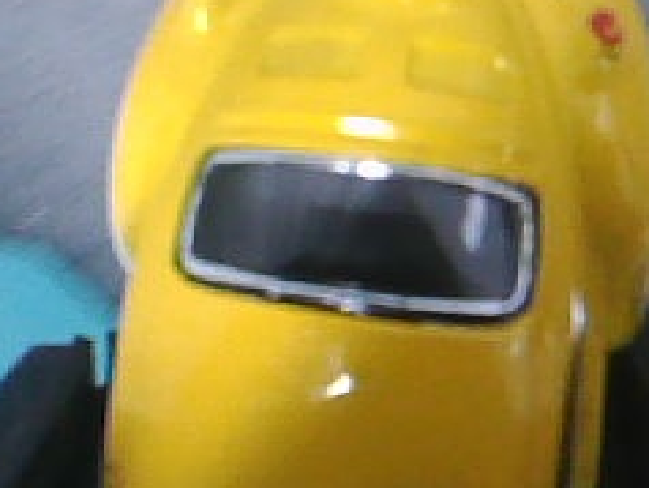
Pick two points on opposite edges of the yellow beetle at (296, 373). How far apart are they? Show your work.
True span ~ 3.9 cm
Opposite edges: (117, 367), (602, 384)
Span in the image = sqrt((602 - 117)**2 + (384 - 367)**2) = 485 px
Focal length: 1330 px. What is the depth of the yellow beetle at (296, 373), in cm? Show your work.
Depth = focal length * true span / span in the image = 1330 * 3.9 / 485 = 10.7 cm
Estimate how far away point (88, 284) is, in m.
0.35
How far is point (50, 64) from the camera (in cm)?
37.0
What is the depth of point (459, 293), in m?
0.10
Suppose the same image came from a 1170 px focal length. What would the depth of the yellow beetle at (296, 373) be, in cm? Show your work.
Depth = focal length * true span / span in the image = 1170 * 3.9 / 485 = 9.4 cm
